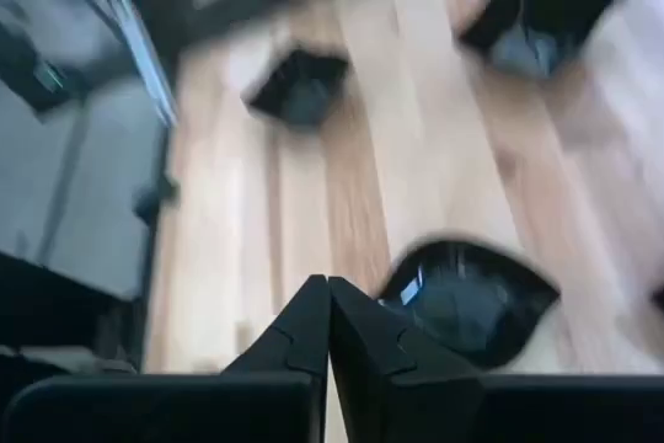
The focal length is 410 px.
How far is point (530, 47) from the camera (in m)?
0.304
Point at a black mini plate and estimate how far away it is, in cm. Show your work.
Pixel: (298, 92)
Endpoints: (279, 120), (319, 54)
Apparent size = sqrt((319 - 279)^2 + (120 - 54)^2) = 77 px
Actual size ≈ 7.7 cm
Distance = focal length * actual size / apparent size = 410 * 7.7 / 77 = 41.0 cm
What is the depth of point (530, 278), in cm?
24.7
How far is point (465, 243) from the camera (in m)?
0.272
